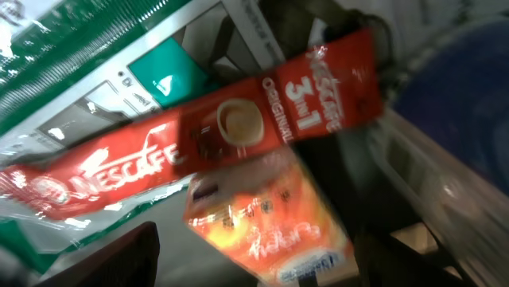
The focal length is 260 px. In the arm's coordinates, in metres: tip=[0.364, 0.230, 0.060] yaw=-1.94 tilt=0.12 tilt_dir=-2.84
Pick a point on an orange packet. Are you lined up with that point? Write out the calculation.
Orange packet: at (267, 223)
Going straight down, the gripper lands at: (252, 223)
Gap right in the picture ≈ 0.006 m
Gap up in the picture ≈ 0.000 m
Picture right, in the arm's axes = (cos(yaw), sin(yaw)) = (cos(-1.94), sin(-1.94)) = (-0.361, -0.933)
Picture up, in the arm's axes = (-sin(yaw), cos(yaw)) = (0.933, -0.361)
Move = gap right × picture right + gap up × picture up = 0.006 × (-0.361, -0.933) + 0.000 × (0.933, -0.361) = (-0.002, -0.006) m
New position = tip + move = (0.364, 0.230) + (-0.002, -0.006) = (0.362, 0.224) m
Length of the move = √((-0.002)² + (-0.006)²) = 0.006 m
Lined up (within 0.02 m)? 0.006 < 0.02, so yes
